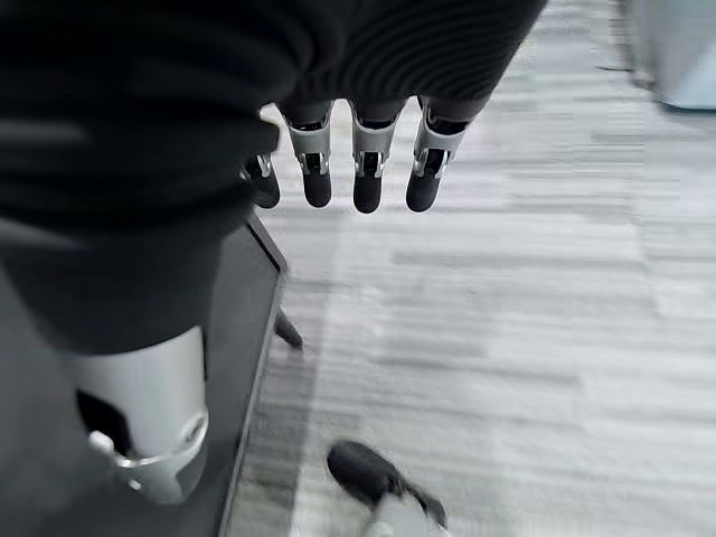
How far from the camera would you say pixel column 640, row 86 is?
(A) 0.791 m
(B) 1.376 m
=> A
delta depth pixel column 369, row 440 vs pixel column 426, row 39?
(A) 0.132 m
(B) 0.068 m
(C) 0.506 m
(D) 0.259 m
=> C
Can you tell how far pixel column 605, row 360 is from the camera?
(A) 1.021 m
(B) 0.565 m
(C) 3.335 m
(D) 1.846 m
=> B
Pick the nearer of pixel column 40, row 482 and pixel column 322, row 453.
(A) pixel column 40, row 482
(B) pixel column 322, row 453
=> A
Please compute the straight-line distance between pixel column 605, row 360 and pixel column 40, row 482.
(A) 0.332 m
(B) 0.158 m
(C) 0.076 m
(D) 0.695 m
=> D
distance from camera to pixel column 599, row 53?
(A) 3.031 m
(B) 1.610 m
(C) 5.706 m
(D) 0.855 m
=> D
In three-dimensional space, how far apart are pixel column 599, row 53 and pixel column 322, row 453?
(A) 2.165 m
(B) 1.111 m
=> B
